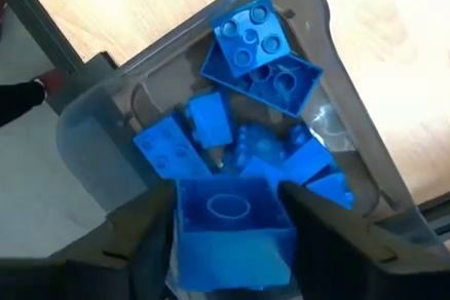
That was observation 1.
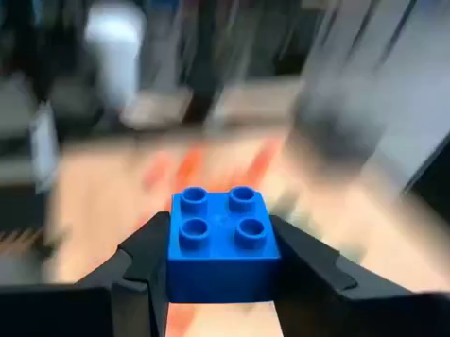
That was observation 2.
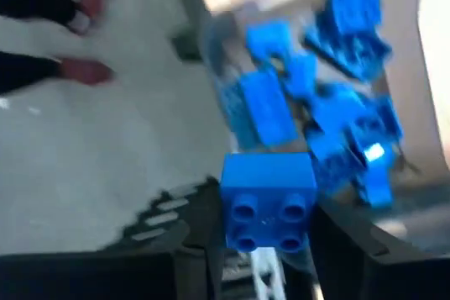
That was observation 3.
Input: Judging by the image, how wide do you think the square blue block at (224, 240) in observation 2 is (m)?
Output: Approx. 0.029m
